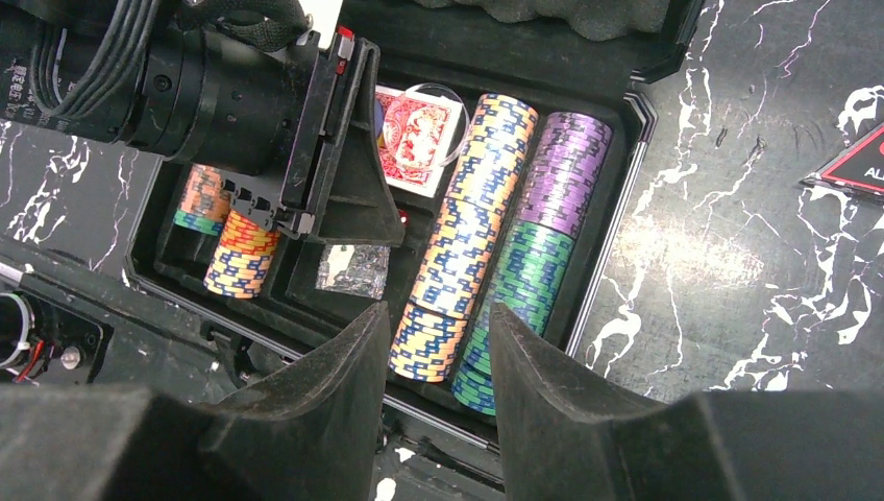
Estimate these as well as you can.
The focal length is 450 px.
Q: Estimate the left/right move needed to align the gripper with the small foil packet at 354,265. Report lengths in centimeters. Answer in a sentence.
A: Measured sideways from the fingers, the position of the small foil packet at 354,265 is 6 cm left.
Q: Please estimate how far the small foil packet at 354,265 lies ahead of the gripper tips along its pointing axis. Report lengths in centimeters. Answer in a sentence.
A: The gripper's remaining advance to be level with the small foil packet at 354,265 is 12 cm.
